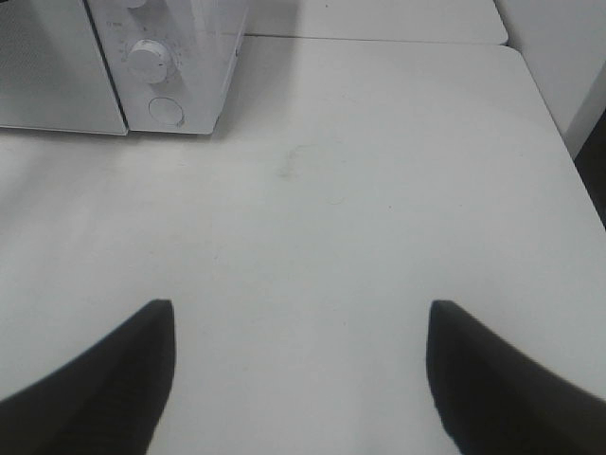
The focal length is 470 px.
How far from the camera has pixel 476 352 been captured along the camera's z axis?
0.094 metres

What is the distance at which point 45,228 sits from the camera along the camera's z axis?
453 mm

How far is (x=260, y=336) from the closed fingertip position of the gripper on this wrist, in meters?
0.272

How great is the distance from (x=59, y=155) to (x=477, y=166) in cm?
45.8

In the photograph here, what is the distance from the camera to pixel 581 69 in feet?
1.731

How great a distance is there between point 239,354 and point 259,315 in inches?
1.44

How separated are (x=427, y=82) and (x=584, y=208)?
251mm

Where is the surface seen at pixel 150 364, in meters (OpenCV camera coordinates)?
(-0.032, 0.032, 0.099)

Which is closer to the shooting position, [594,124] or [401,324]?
[401,324]

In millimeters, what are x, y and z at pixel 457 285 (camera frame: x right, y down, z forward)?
(136, 67, 416)

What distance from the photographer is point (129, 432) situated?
8.9cm

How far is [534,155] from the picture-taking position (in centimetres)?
53.4

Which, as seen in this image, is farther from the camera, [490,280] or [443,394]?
[490,280]

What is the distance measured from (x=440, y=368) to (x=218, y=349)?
0.289 meters

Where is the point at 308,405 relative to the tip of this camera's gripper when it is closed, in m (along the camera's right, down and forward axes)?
(0.004, 0.111, 0.224)

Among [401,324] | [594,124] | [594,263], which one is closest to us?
[401,324]

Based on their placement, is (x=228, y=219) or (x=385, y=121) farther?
(x=385, y=121)

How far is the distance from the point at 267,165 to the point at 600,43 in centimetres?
36.9

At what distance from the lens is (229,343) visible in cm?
37.6

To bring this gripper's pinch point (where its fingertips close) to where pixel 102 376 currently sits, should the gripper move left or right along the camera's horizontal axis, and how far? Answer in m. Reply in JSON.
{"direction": "left", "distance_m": 0.034}

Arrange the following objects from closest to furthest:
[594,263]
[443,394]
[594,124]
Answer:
[443,394] < [594,263] < [594,124]

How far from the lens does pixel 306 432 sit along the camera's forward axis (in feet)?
1.091

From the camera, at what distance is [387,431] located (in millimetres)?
333

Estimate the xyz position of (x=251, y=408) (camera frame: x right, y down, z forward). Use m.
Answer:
(-0.037, 0.144, 0.343)

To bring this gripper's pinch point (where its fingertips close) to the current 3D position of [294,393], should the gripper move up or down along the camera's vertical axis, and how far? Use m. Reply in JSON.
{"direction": "down", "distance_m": 0.105}

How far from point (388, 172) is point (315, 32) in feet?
1.016

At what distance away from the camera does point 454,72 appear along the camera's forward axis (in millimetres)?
646
